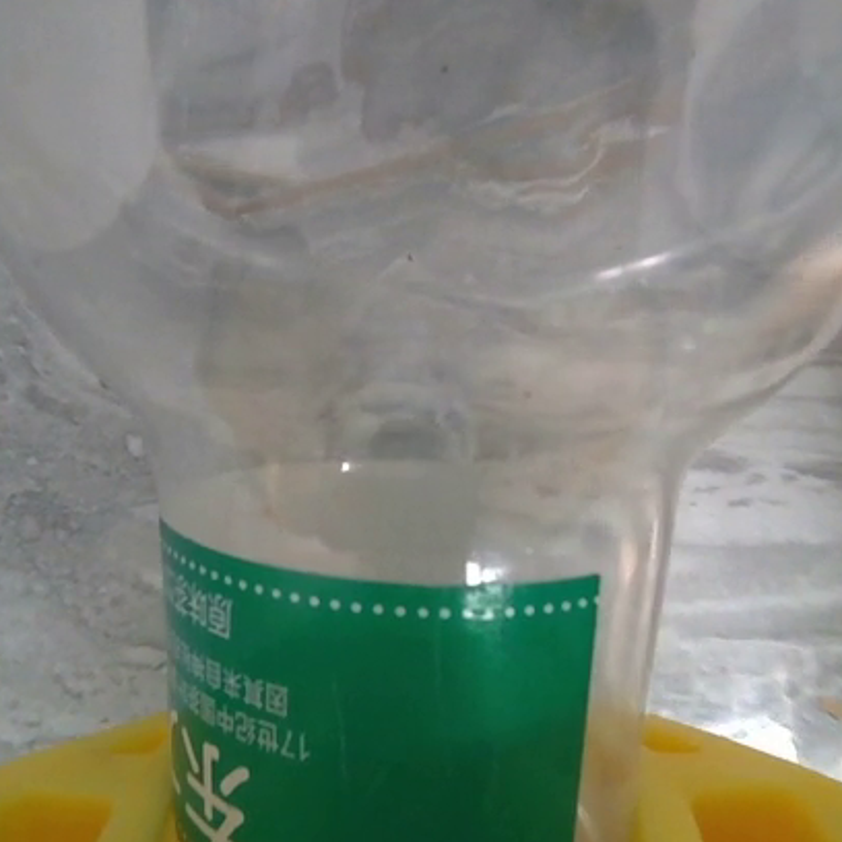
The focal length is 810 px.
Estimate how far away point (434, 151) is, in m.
0.116
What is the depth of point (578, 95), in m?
0.116
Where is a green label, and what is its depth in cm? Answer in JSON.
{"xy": [380, 737], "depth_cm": 6.0}
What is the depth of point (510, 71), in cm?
11.6
